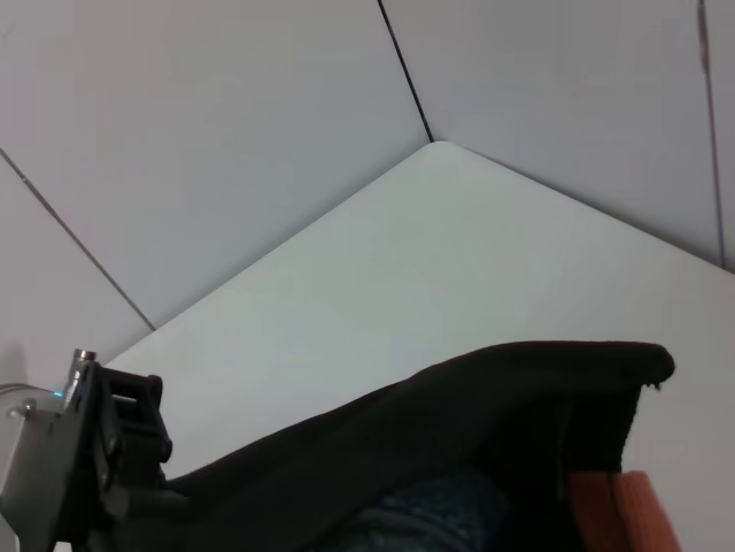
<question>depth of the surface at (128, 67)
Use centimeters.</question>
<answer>About 66.0 centimeters.</answer>
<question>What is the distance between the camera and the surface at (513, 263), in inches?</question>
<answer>About 24.9 inches.</answer>
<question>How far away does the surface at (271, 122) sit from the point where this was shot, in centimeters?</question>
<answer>About 74.8 centimeters.</answer>
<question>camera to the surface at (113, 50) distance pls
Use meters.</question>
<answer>About 0.648 meters.</answer>
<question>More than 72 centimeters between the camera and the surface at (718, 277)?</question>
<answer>No.</answer>
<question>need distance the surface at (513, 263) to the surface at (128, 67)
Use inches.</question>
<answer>About 15.9 inches.</answer>
